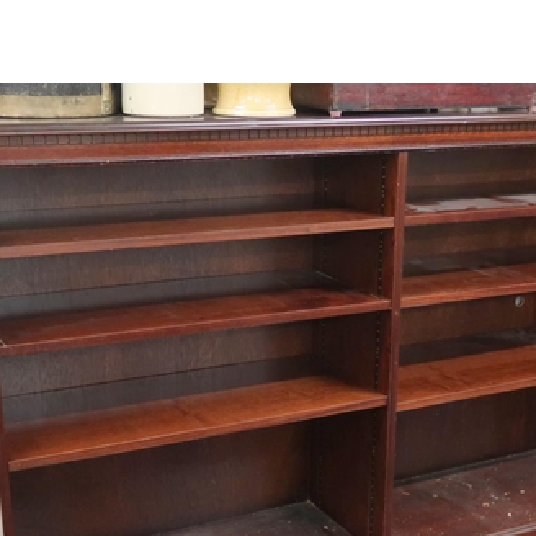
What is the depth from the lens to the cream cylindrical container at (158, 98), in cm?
159.1
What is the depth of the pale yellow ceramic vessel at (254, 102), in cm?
166.6
